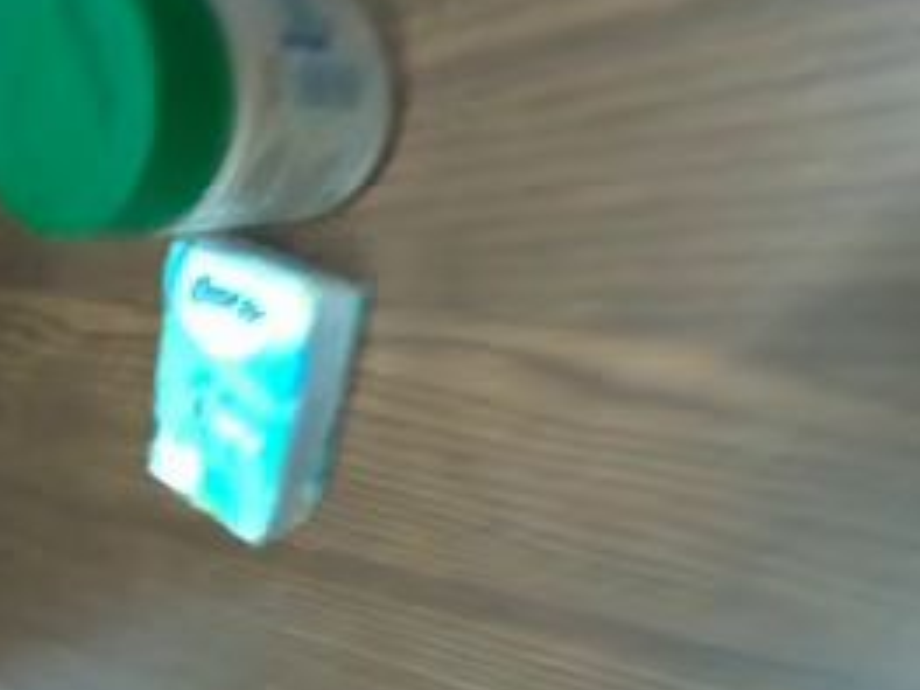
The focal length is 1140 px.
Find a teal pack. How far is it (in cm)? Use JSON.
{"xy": [260, 316], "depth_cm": 29.6}
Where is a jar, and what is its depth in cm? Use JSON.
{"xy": [176, 75], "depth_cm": 22.9}
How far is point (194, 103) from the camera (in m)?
0.23
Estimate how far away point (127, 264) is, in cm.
36.4
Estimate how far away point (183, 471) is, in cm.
32.6
